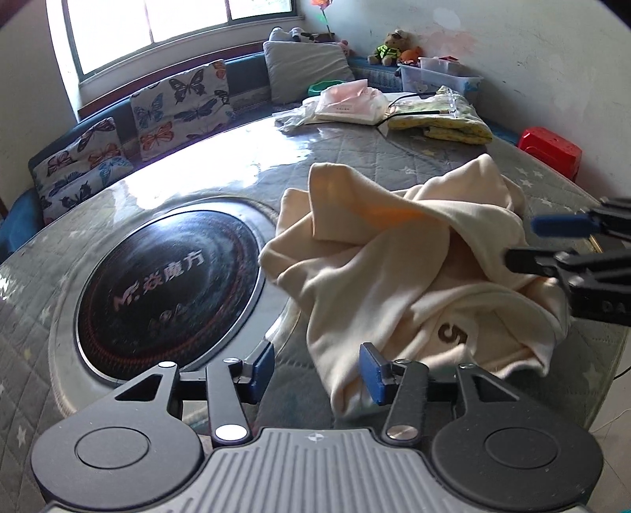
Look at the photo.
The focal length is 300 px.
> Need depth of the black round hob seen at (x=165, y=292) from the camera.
Roughly 265 mm from the viewpoint.
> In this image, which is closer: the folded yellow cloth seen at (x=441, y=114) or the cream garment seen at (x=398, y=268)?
The cream garment is the nearer one.
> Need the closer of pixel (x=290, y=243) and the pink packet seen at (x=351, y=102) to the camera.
Going with pixel (x=290, y=243).
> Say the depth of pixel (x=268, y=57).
Somewhere near 1517 mm.
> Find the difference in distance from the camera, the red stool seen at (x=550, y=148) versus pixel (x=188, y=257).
Around 587 mm, I think.
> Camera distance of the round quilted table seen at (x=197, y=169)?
Somewhere near 430 mm.
